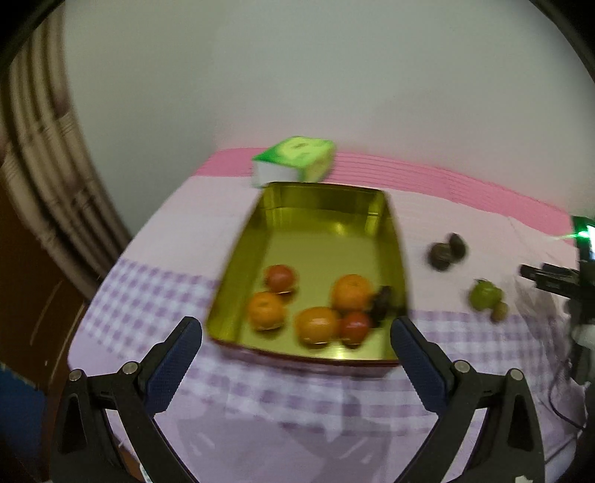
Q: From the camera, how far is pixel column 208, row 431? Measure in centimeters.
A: Maybe 15.0cm.
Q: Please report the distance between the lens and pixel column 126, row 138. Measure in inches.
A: Maybe 21.7in.
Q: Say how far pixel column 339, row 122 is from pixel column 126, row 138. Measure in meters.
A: That's roughly 0.689m.
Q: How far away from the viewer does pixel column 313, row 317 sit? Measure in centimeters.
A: Estimated at 19.7cm.
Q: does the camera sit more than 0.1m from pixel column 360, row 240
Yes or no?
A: Yes
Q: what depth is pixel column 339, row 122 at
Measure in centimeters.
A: Approximately 45.1cm.
